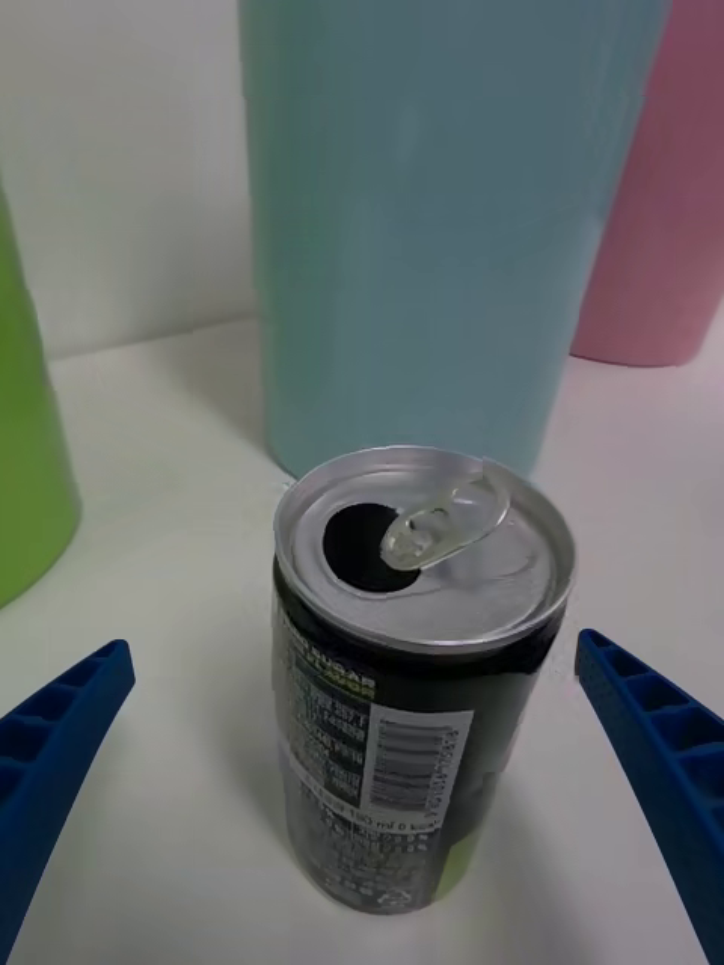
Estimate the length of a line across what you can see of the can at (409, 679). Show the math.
Physical span ~ 4.9 cm
Endpoints: (273, 677), (534, 682)
Span in pixels = sqrt((534 - 273)**2 + (682 - 677)**2) = 261 px
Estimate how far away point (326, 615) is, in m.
0.090
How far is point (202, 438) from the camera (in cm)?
31.7
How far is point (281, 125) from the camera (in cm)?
20.0
